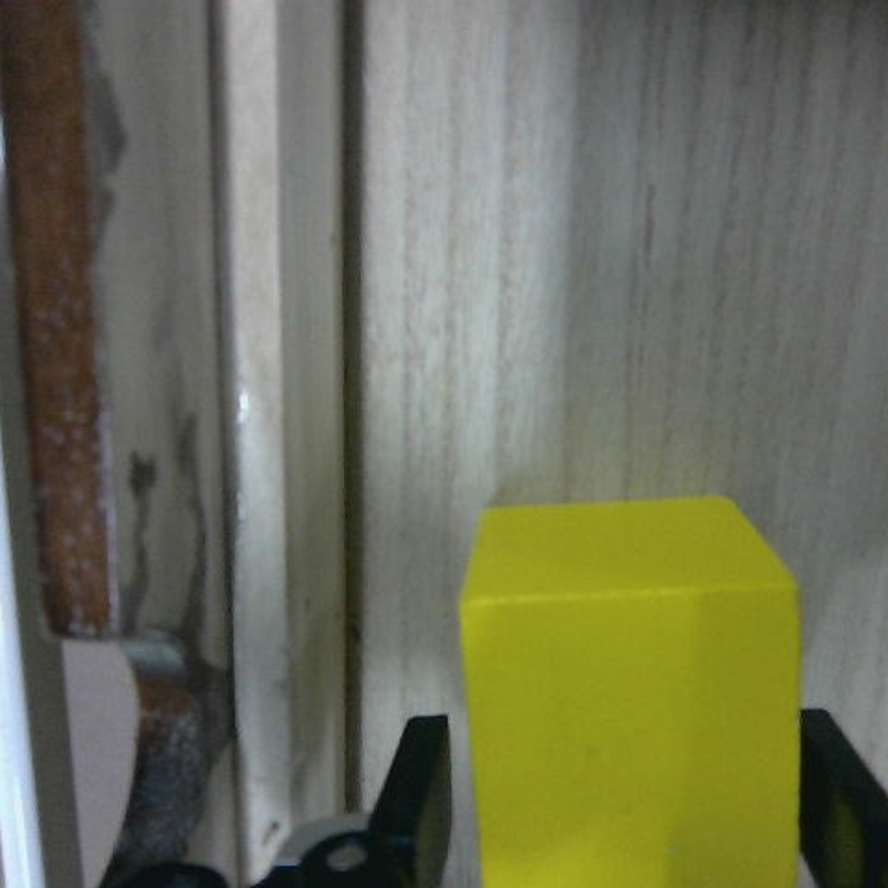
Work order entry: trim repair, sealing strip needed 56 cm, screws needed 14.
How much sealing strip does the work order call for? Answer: 56 cm
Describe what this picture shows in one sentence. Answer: A yellow block sits between the black fingers of a gripper, in front of a pale wood-grain surface with worn, chipped trim to the left.
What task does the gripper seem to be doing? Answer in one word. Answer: Grasping
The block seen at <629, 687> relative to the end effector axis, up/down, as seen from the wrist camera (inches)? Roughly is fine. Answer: 1 in up.
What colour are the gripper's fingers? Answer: Black
